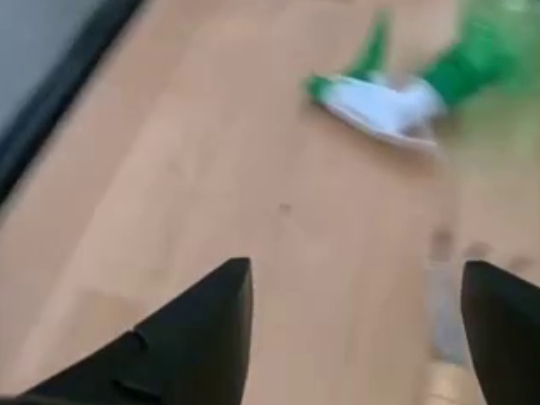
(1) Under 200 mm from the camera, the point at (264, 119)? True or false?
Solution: false
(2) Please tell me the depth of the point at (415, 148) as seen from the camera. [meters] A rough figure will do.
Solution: 0.32 m
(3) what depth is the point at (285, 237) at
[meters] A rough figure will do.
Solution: 0.29 m
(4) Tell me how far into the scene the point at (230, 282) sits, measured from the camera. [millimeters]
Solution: 93 mm
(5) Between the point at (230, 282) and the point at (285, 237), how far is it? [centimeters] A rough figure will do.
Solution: 20 cm
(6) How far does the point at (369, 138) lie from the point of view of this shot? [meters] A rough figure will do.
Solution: 0.33 m
